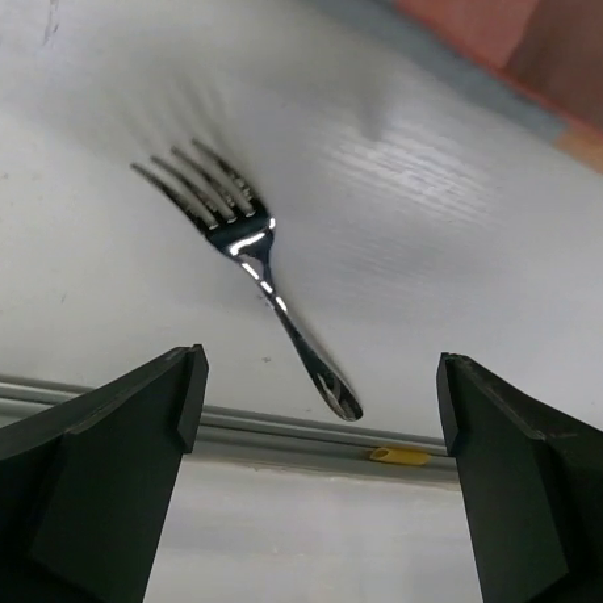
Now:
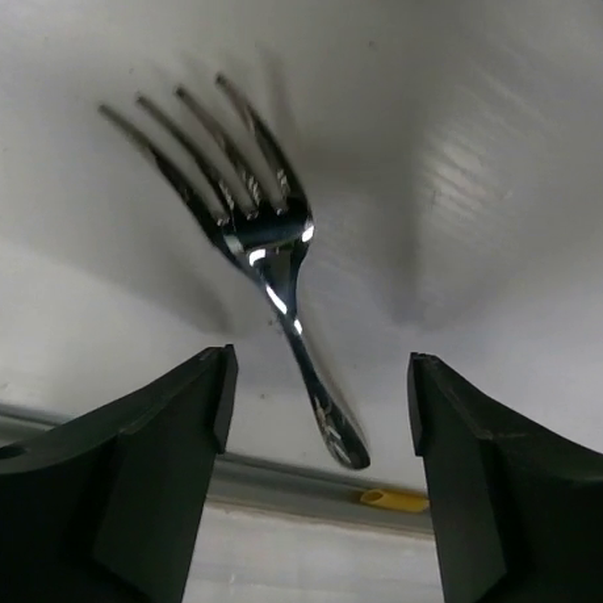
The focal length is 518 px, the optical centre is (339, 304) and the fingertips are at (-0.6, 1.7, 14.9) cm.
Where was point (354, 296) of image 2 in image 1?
[314, 269]
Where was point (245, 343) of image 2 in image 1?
[244, 316]
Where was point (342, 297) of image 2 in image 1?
[306, 271]
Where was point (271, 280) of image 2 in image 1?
[251, 263]
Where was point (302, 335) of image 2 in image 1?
[285, 308]
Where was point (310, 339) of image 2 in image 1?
[292, 309]
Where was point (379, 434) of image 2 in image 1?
[365, 386]
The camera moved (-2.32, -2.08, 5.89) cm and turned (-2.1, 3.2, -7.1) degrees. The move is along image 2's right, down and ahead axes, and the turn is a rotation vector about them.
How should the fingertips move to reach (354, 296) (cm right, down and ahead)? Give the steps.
In image 1: (314, 269)
Lens distortion: small
With the camera's turn undone = (314, 269) rotated by (2.1, -3.2, 7.1) degrees = (291, 245)
Shift in x = 291 - 354 = -63 px
Pixels from centre = 291 - 339 = -48 px
Depth = (focal length * move right - pixels from centre * move ahead) / shift = (518 * (-2.32) - (-48) * 5.89) / (-63) = (-1201.76 - (-282.72)) / (-63) = -919.04 / (-63) = 14.6 cm
Right of the camera = (x - centre x) * depth / focal length = (354 - 339) * 14.6 / 518 = 0.4 cm
Down from the camera = (y - centre y) * depth / focal length = (296 - 304) * 14.6 / 518 = -0.2 cm
Offset = (right, down, depth) - fingertips = (0.4, -0.2, 14.6) - (-0.6, 1.7, 14.9) = (1.0, -1.9, -0.3) cm
Is that point where the fingertips would close? maybe
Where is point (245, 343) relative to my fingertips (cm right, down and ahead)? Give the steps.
In image 1: (244, 316)
Lens distortion: small
With the camera's turn undone = (244, 316) rotated by (2.1, -3.2, 7.1) degrees = (214, 283)
Shift in y = 283 - 343 = -60 px
Pixels from centre = 283 - 304 = -21 px
Depth = (focal length * move down - pixels from centre * move ahead) / shift = (518 * (-2.08) - (-21) * 5.89) / (-60) = (-1077.44 - (-123.69)) / (-60) = -953.75 / (-60) = 15.9 cm
Right of the camera = (x - centre x) * depth / focal length = (245 - 339) * 15.9 / 518 = -2.9 cm
Down from the camera = (y - centre y) * depth / focal length = (343 - 304) * 15.9 / 518 = 1.2 cm
Offset = (right, down, depth) - fingertips = (-2.9, 1.2, 15.9) - (-0.6, 1.7, 14.9) = (-2.3, -0.5, 1.0) cm
Is that point where the fingertips would close? maybe
